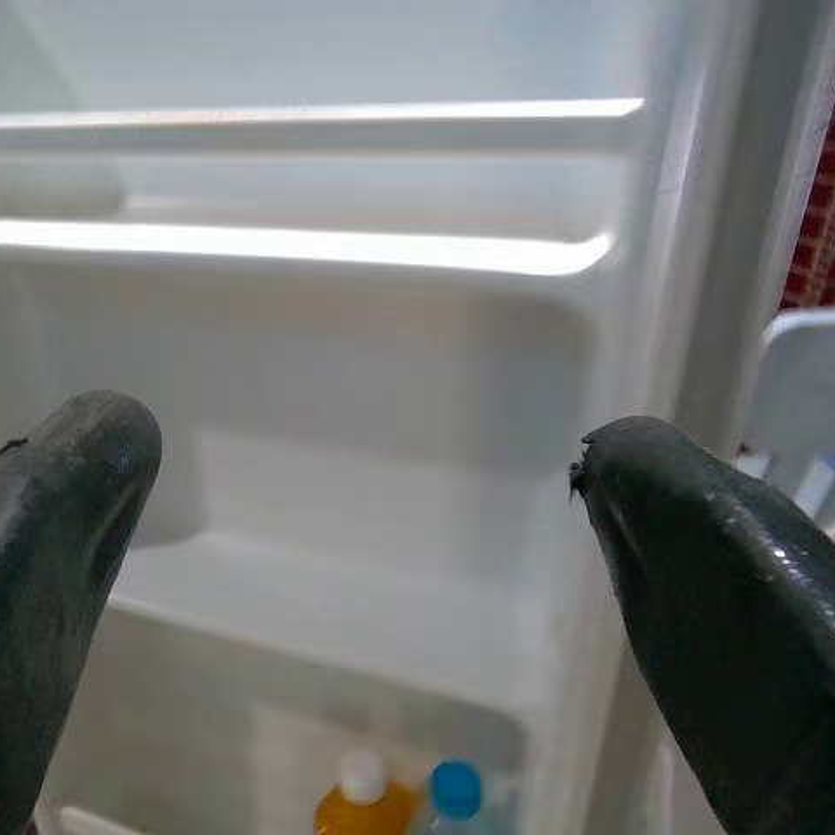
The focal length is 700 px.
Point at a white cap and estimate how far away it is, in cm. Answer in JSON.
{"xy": [360, 766], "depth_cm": 46.2}
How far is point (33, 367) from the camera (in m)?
0.414
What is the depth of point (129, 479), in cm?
9.1
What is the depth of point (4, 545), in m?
0.064
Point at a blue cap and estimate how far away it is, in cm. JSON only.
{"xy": [454, 783], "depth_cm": 40.5}
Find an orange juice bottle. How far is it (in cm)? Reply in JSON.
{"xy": [369, 804], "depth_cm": 44.3}
